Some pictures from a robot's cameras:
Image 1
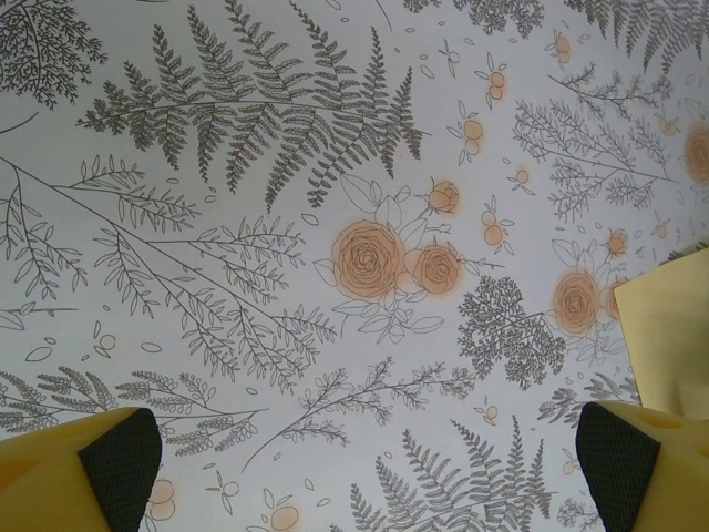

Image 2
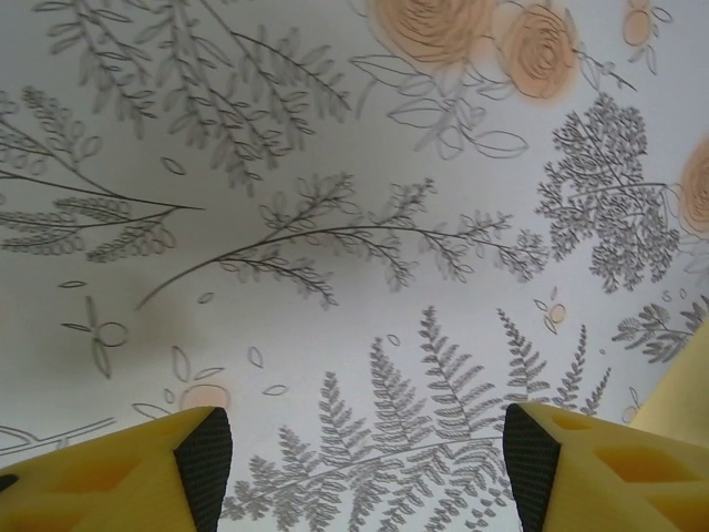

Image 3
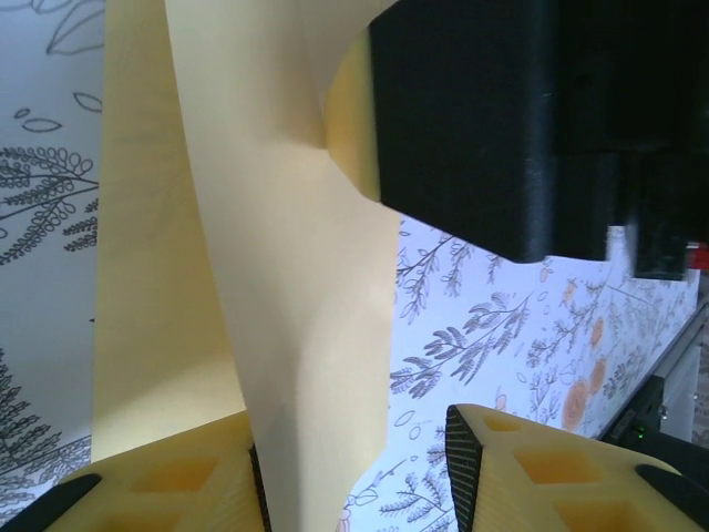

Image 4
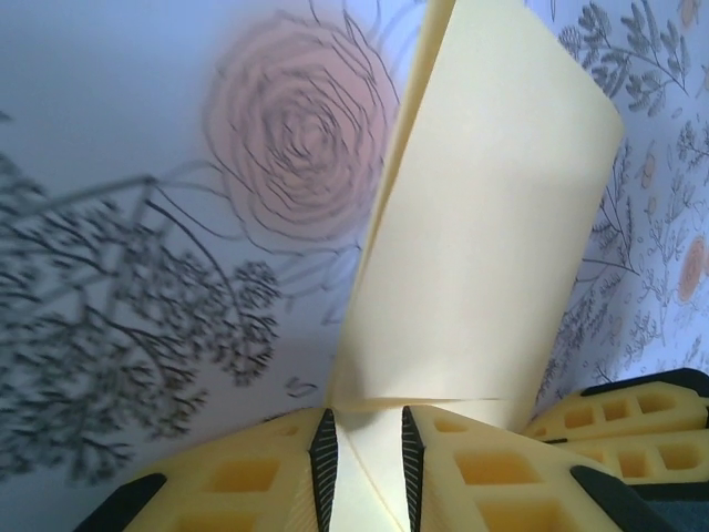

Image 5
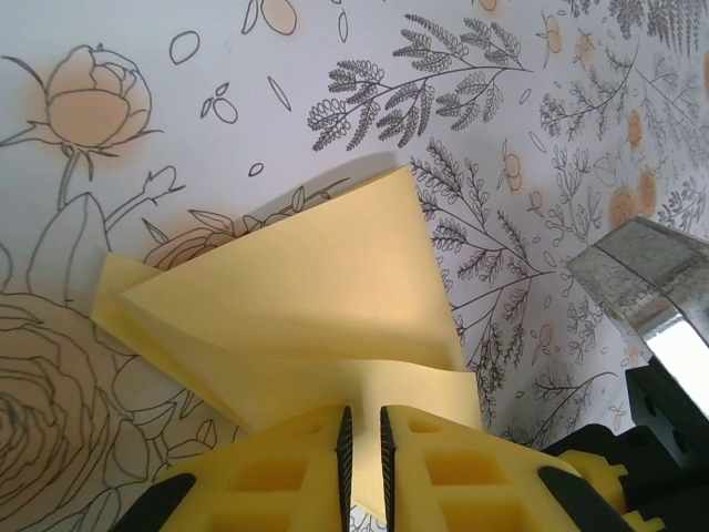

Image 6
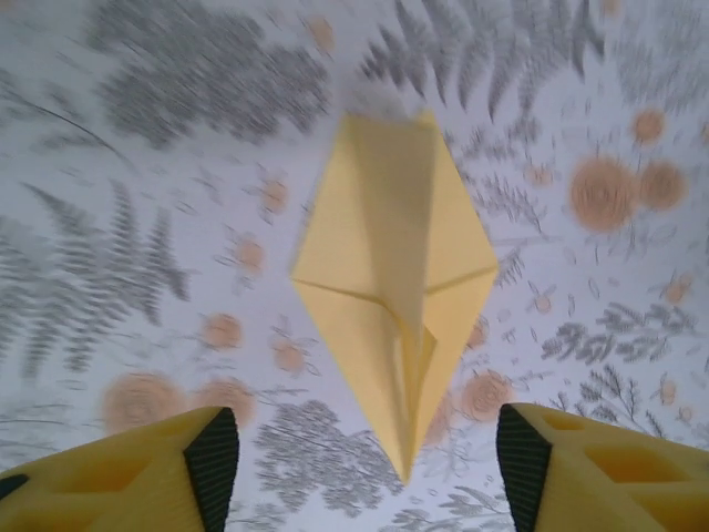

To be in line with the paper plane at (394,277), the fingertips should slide 1.7 centimetres to the right.
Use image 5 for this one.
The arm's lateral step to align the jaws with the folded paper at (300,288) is 1.5 centimetres to the left.
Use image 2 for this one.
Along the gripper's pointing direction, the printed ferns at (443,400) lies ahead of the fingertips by 4.5 centimetres.
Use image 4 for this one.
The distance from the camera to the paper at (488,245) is 11.8 centimetres.
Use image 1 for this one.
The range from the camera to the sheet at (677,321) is 31.2 centimetres.
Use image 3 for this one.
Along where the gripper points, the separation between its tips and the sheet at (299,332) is 3.8 centimetres.
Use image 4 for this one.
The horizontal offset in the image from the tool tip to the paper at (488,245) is 3.3 centimetres to the right.
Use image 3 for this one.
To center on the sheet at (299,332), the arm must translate left.
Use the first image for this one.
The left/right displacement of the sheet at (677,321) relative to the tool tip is 23.1 centimetres to the right.
